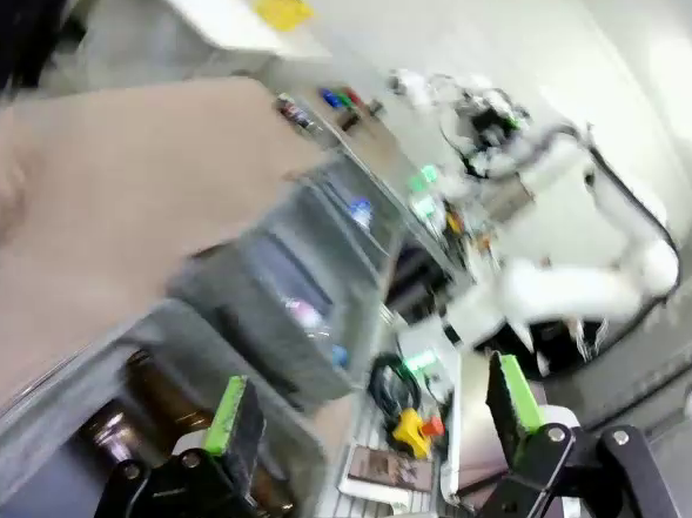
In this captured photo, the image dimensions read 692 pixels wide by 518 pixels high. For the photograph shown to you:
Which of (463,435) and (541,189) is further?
(541,189)

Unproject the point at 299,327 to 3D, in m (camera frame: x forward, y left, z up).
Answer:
(0.420, 0.047, -0.068)

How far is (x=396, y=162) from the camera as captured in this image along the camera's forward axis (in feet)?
7.846

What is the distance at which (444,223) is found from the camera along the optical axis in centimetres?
212.6

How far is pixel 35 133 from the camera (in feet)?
1.323

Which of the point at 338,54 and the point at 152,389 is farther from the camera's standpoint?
the point at 338,54

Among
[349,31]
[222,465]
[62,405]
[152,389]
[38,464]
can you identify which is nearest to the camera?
[222,465]

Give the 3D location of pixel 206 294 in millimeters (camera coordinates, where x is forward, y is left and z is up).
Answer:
(426, 145, -36)

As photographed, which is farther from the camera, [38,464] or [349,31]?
[349,31]

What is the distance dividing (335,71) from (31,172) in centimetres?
304.1

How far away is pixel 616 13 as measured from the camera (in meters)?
2.244

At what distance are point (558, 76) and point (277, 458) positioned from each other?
3222mm

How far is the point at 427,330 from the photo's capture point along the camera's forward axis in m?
1.010

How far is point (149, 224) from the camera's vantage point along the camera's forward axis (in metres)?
0.485

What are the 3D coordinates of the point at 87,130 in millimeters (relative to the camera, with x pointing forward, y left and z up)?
(478, 344, 171)

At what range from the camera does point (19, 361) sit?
267mm

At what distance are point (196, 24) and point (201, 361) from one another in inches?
40.80

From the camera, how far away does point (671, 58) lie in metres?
2.124

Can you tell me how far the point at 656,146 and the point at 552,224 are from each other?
1.116m

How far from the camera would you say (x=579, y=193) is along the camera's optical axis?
2.860 metres

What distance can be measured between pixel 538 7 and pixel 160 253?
3184 mm

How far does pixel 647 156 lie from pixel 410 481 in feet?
10.775

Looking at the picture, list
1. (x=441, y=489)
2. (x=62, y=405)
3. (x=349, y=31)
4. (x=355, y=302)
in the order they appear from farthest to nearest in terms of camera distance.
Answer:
(x=349, y=31), (x=441, y=489), (x=355, y=302), (x=62, y=405)
